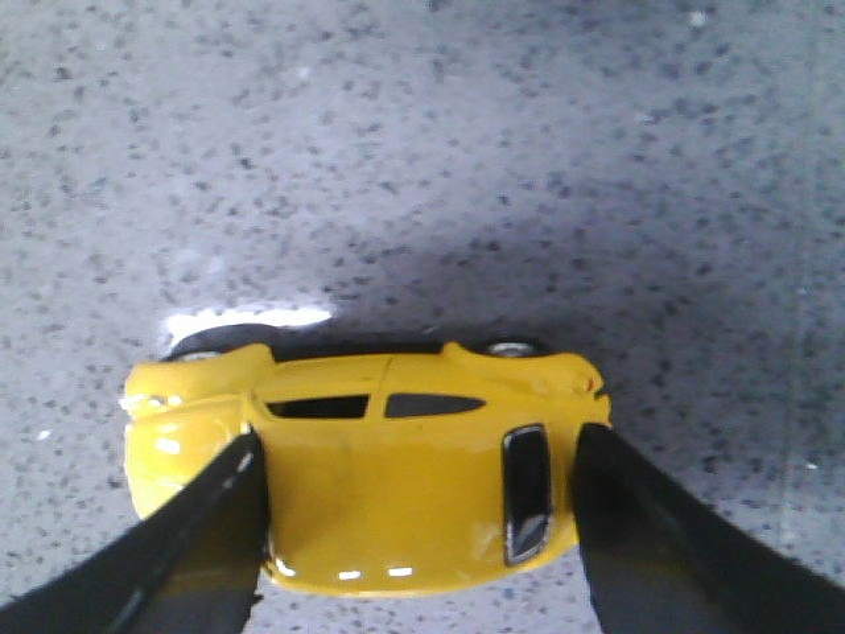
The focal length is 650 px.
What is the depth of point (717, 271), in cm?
14.1
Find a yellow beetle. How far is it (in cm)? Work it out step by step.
Position in the image: (417, 468)
Endpoints: (366, 355), (367, 596)
Apparent size = √((367 - 366)² + (596 - 355)²) = 241 px
Physical size ≈ 4.6 cm
Depth = focal length · physical size / apparent size = 650 · 4.6 / 241 = 12.4 cm
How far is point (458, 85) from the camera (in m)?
0.14
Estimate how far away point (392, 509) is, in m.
0.11
